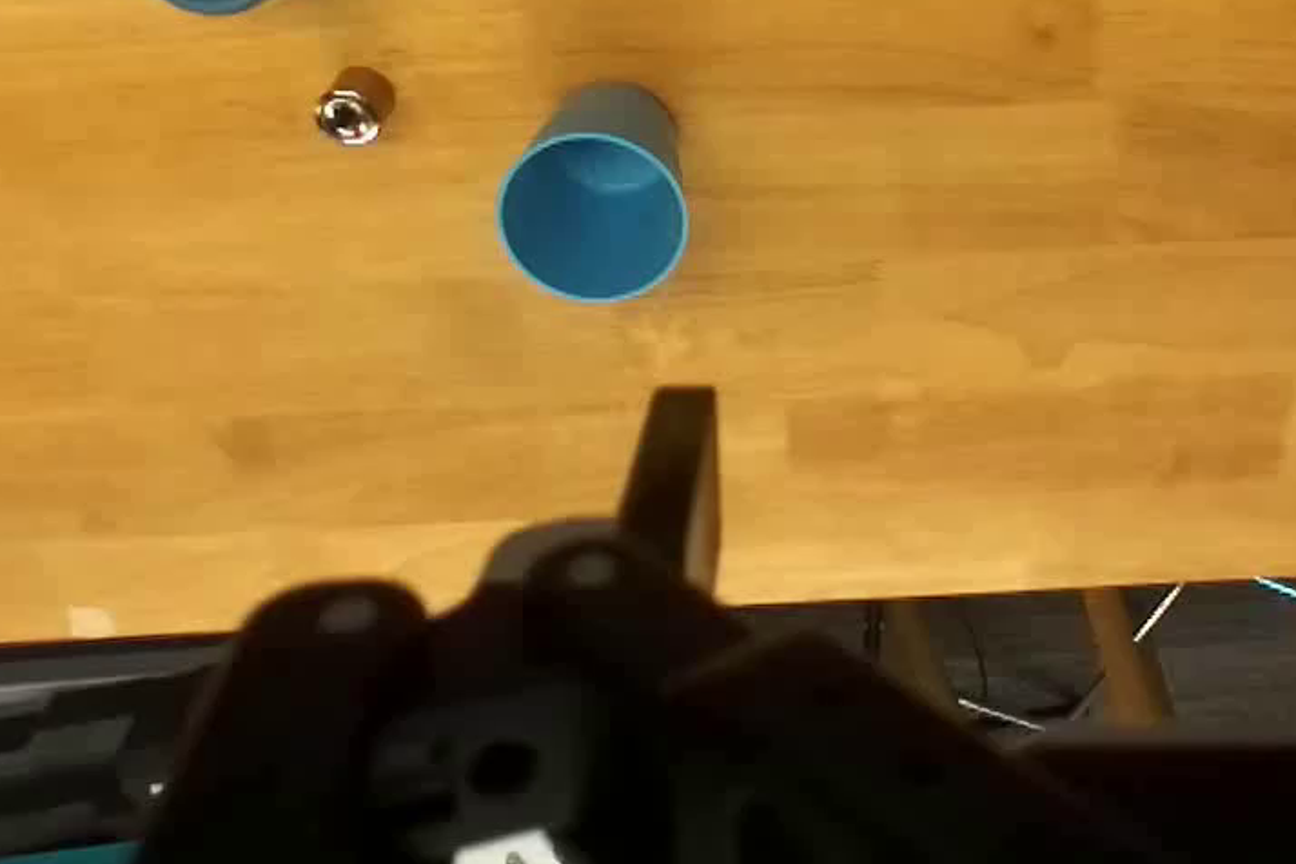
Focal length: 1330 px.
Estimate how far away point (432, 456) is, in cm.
69.9
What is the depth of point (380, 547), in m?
0.728
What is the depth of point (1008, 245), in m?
0.650
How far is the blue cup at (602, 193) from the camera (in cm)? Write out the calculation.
Physical size ~ 8.2 cm
Opposite edges: (500, 193), (681, 193)
Apparent size = 681 - 500 = 181 px
Depth = focal length * physical size / apparent size = 1330 * 8.2 / 181 = 60.3 cm
